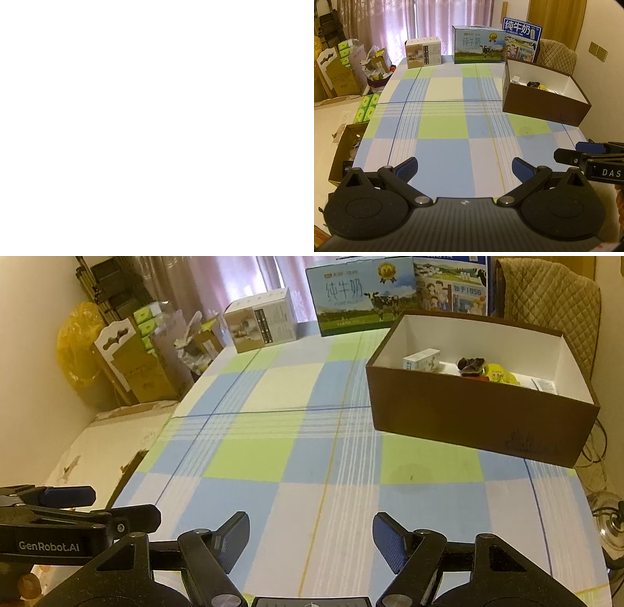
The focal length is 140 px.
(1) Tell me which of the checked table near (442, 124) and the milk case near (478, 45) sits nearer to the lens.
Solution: The checked table.
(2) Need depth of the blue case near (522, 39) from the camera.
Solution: 667 mm from the camera.
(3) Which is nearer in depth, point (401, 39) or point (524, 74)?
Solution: Point (524, 74), it seems.
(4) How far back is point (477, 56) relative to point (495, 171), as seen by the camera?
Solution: Roughly 385 mm.
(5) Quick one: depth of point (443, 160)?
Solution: Point (443, 160) sits about 369 mm away.
